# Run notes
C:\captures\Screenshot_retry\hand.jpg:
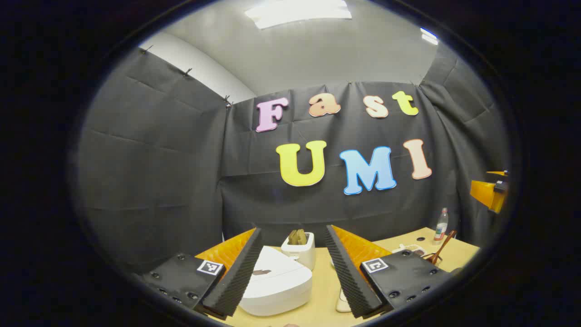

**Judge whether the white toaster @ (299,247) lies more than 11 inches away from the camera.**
yes

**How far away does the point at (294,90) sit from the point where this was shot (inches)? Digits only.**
46.9

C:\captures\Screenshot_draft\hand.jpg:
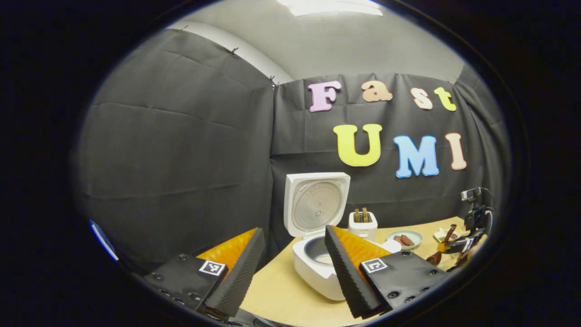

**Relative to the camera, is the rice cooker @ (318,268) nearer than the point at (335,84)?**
yes

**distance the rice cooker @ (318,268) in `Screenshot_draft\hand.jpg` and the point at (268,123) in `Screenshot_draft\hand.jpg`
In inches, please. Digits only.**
48.6

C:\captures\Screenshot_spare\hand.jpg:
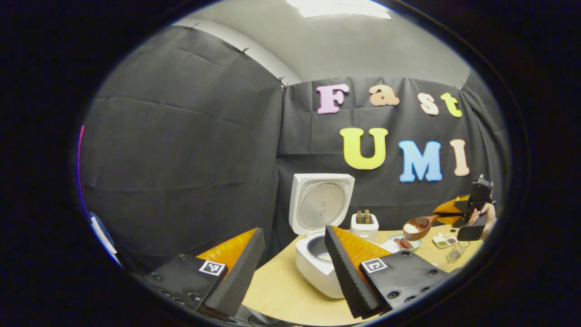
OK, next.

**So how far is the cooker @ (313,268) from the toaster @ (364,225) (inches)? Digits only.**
14.8

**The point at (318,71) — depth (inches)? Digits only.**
96.8

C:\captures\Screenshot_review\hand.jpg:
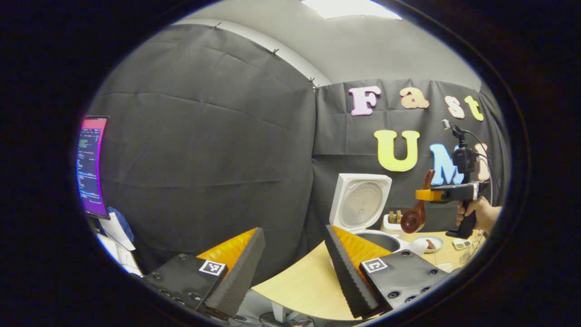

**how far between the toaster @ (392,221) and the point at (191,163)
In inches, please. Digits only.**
40.9

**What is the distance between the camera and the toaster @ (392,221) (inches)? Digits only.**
22.7

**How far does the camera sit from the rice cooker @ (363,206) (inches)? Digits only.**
20.2

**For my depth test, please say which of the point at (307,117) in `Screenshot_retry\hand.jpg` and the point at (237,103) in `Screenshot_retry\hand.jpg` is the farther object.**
point at (237,103) in `Screenshot_retry\hand.jpg`

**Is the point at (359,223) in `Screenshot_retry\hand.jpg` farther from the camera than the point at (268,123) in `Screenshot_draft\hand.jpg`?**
no

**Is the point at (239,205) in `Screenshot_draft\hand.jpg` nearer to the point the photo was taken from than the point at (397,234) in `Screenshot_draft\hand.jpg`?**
no

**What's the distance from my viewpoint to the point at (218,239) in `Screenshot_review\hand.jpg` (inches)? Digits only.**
23.8

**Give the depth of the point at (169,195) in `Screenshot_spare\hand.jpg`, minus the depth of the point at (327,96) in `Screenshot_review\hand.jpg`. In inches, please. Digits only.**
-32.7

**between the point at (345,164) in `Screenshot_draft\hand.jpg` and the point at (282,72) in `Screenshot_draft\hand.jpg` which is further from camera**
point at (282,72) in `Screenshot_draft\hand.jpg`

